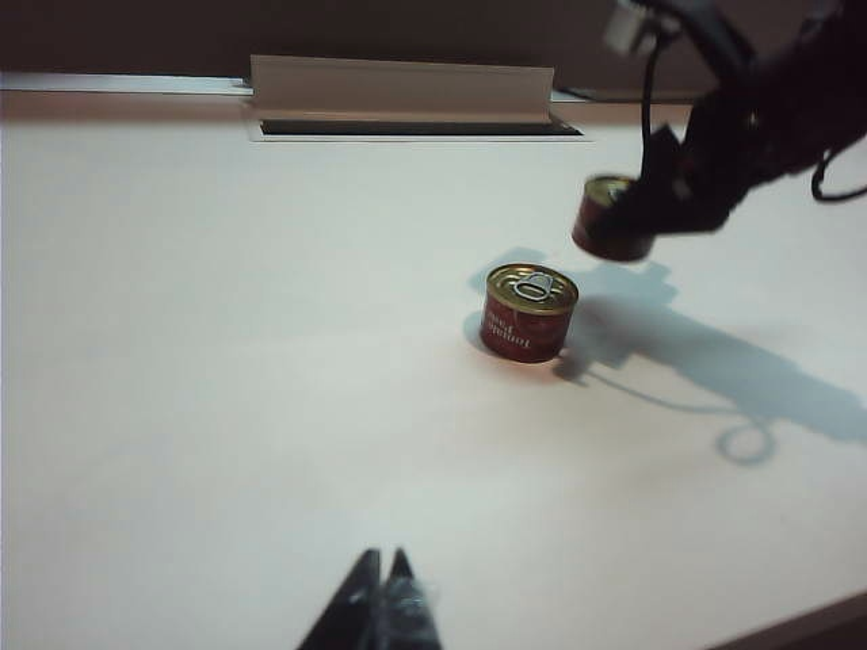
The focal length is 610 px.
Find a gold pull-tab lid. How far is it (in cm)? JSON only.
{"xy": [531, 312], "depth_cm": 34.4}
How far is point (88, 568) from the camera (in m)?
0.231
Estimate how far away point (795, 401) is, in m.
0.362
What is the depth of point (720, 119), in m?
0.313
